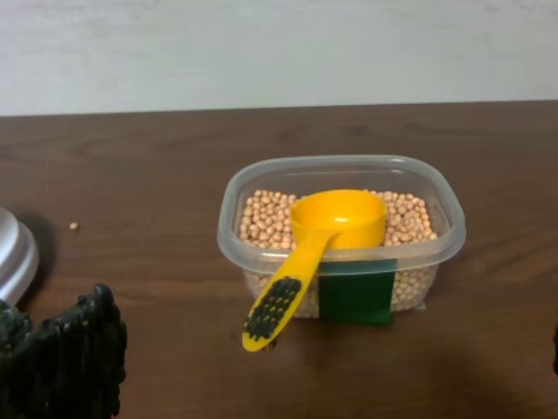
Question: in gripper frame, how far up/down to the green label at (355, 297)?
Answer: down: 116 mm

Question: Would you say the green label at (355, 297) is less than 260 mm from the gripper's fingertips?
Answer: yes

